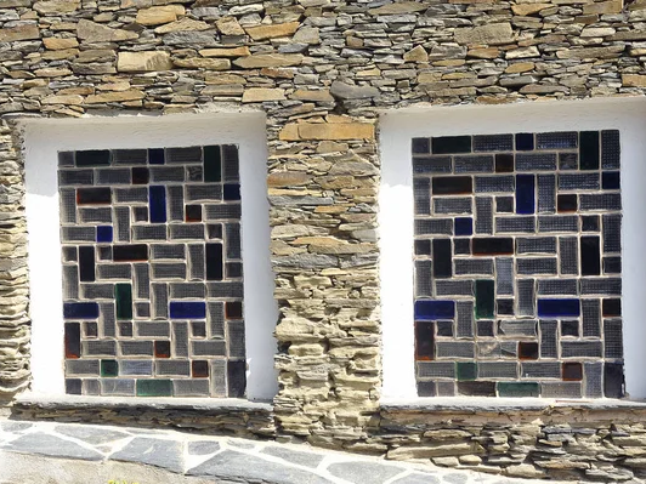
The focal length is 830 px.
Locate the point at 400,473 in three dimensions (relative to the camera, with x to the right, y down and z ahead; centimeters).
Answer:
(47, 140, 504)

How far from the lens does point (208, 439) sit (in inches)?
213

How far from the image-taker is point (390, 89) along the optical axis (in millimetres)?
5111

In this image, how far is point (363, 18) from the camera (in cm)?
512

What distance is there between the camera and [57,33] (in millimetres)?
5427

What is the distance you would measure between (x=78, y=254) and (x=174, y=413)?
1257 millimetres

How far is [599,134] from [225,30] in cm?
241

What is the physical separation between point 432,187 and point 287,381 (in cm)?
155

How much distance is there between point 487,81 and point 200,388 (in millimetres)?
2712

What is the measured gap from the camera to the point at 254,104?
525 cm

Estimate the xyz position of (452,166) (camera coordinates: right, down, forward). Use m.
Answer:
(0.82, -0.47, 5.25)

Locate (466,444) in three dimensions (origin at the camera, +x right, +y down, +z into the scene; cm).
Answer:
(90, 126, 519)

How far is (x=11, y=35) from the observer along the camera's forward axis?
17.9ft

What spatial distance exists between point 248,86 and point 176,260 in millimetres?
1243

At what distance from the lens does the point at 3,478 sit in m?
5.04

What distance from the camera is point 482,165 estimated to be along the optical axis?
5.22 metres

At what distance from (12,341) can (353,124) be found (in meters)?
2.69

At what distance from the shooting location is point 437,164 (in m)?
5.27
